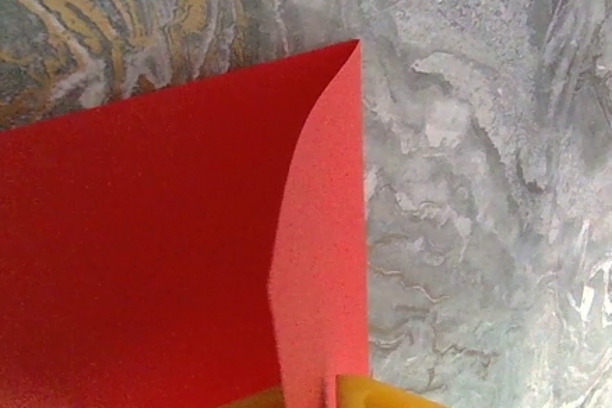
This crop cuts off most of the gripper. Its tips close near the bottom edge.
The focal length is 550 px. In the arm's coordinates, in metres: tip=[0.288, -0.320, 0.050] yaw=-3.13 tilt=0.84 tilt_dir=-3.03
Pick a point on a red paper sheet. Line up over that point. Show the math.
Red paper sheet: pixel (116, 284)
Spot straight below the gripper: (233, 346)
Offset right in the picture ≈ -0.020 m
Offset up in the picture ≈ 0.020 m
Picture right, in the arm's axes = (cos(yaw), sin(yaw)) = (cos(-3.13), sin(-3.13)) = (-1.000, -0.012)
Picture up, in the arm's axes = (-sin(yaw), cos(yaw)) = (0.012, -1.000)
Move = offset right · picture right + offset up · picture up = -0.020 · (-1.000, -0.012) + 0.020 · (0.012, -1.000) = (0.020, -0.020) m
New position = tip + move = (0.288, -0.320) + (0.020, -0.020) = (0.308, -0.340) m
Length of the move = √(0.020² + (-0.020)²) = 0.028 m
Lined up before the move (within 0.02 m)? 0.028 ≥ 0.02, so no
